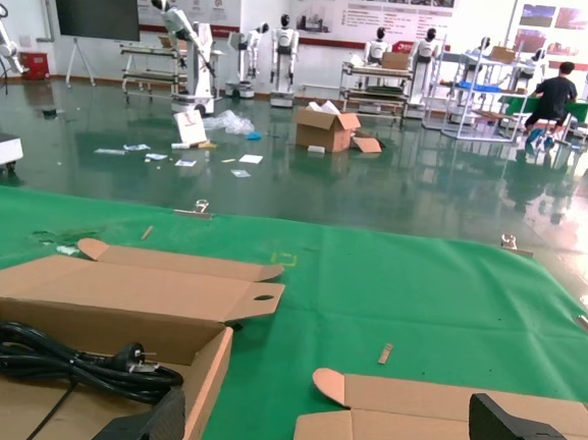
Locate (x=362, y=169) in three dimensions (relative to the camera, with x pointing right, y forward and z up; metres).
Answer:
(0.646, 3.781, 0.475)

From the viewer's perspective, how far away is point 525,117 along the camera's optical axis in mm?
4840

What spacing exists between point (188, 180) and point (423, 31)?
3.791m

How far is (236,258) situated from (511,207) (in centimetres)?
313.0

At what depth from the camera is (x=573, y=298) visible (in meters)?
0.559

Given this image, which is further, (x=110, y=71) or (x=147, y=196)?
(x=110, y=71)

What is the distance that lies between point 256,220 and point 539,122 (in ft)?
17.014

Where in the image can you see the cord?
(68, 356)

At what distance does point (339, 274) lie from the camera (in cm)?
59.3

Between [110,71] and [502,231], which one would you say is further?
[110,71]

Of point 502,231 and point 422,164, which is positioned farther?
point 422,164

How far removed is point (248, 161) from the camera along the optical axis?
3.775m

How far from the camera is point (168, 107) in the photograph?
542.1 centimetres

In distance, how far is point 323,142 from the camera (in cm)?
416.3

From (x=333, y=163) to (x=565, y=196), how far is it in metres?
2.080

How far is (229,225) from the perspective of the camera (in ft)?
2.378

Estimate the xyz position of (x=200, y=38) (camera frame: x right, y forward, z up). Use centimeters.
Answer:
(-113.7, 491.6, 220.8)

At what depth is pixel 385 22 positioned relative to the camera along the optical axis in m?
5.229
